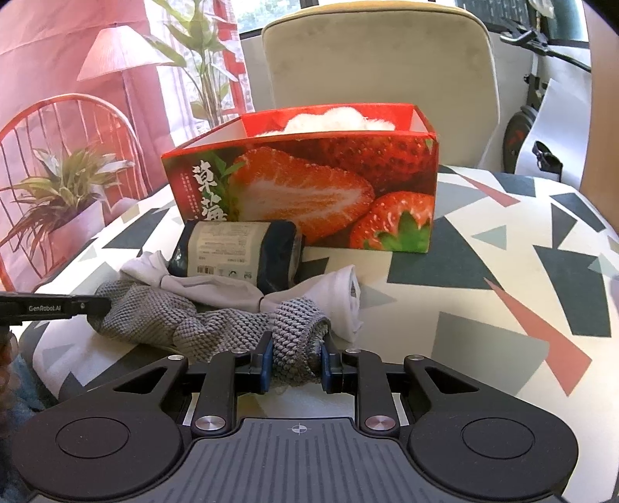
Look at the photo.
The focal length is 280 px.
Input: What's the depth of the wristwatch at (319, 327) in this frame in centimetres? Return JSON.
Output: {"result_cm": null}
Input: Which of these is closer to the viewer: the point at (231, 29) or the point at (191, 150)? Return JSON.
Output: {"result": "point at (191, 150)"}
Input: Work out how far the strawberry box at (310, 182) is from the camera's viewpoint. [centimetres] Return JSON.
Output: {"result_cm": 27}
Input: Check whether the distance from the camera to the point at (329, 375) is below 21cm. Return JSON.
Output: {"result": true}
